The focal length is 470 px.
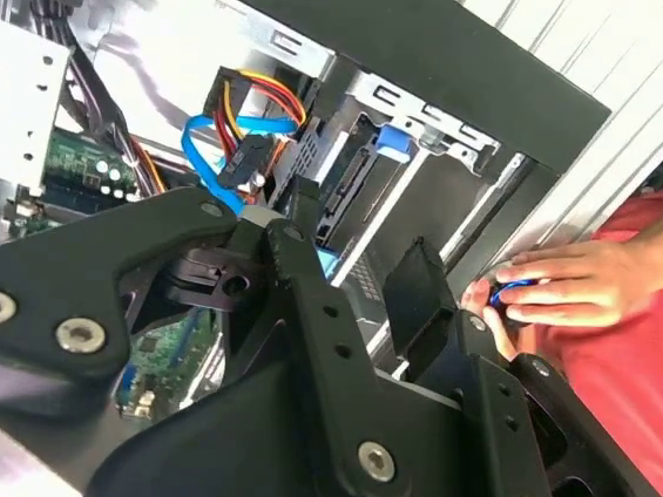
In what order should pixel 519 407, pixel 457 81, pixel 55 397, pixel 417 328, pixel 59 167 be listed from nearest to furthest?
1. pixel 55 397
2. pixel 519 407
3. pixel 417 328
4. pixel 457 81
5. pixel 59 167

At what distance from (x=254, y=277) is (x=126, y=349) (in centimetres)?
4.5

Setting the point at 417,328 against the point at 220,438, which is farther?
the point at 417,328

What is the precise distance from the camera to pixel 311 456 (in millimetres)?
64

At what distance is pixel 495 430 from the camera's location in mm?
78

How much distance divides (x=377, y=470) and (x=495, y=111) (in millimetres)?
183

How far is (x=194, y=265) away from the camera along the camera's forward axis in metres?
0.100

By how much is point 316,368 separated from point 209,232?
4.2 centimetres

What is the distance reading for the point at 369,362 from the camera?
0.261ft

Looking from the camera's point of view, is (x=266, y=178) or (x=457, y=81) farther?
(x=266, y=178)

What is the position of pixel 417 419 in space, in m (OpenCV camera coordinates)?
(0.015, 0.030, 0.082)

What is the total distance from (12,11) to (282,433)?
212 mm

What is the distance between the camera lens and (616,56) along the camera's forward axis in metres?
0.400

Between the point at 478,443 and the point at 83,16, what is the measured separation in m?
0.321

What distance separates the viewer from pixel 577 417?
9.8 cm

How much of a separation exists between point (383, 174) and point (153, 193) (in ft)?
0.523

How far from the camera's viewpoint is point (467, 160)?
0.235 m

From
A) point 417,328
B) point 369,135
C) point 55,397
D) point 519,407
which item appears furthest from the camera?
point 369,135

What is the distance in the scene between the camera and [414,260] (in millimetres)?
148

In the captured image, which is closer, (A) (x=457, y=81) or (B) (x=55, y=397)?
(B) (x=55, y=397)

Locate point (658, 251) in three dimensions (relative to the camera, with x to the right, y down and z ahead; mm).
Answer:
(357, 3, 505)

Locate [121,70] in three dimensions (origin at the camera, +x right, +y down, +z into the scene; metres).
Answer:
(-0.145, -0.123, 0.321)

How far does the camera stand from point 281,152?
0.981ft
